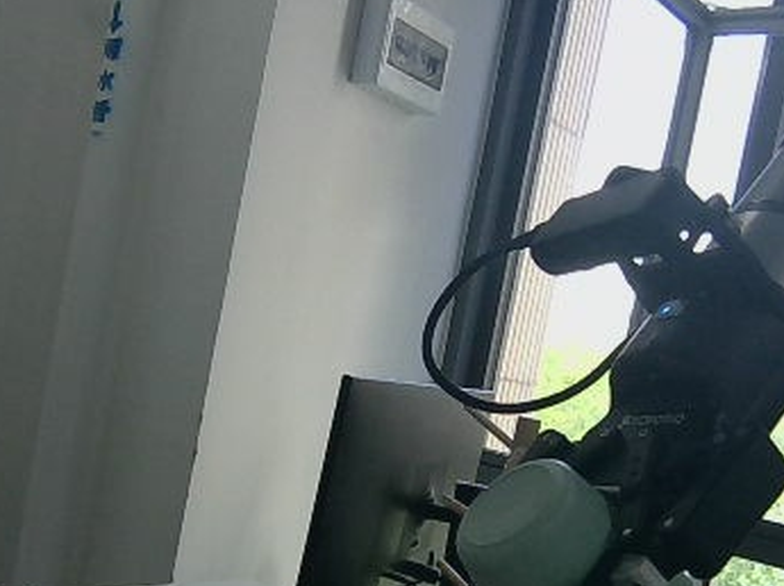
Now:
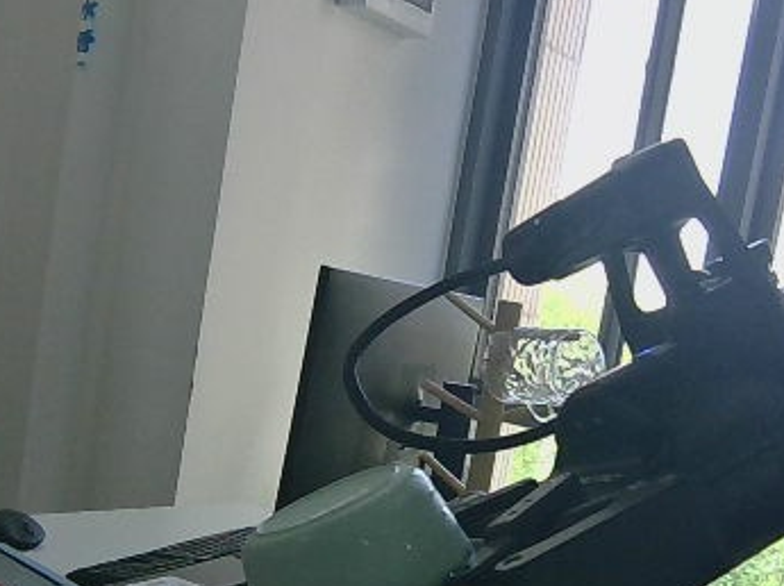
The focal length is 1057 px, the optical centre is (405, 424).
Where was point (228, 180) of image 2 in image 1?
[238, 252]
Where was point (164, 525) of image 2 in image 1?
out of view
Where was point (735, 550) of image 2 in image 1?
moved
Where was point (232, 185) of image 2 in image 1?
[242, 256]
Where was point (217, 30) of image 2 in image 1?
[232, 106]
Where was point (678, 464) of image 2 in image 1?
moved
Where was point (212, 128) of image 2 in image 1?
[224, 201]
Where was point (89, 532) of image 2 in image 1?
out of view
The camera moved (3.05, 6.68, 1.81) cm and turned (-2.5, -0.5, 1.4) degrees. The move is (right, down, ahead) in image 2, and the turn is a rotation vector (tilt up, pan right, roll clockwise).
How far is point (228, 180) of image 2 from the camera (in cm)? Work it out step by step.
Same point in image 1: (238, 252)
Lens distortion: small
Corrected for the turn = (238, 252) rotated by (2.5, 0.5, -1.4) degrees = (241, 209)
Parallax in y = 209 - 180 = 29 px
Pixels from centre = 209 - 424 = -215 px
Depth = (focal length * move down - pixels from centre * move ahead) / parallax = (1057 * 6.68 - (-215) * 1.81) / 29 = (7060.76 - (-389.15)) / 29 = 7449.91 / 29 = 256.9 cm
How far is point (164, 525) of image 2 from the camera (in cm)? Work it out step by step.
Same point in image 1: out of view, so can't triangulate
Estimated depth: about 173.4 cm
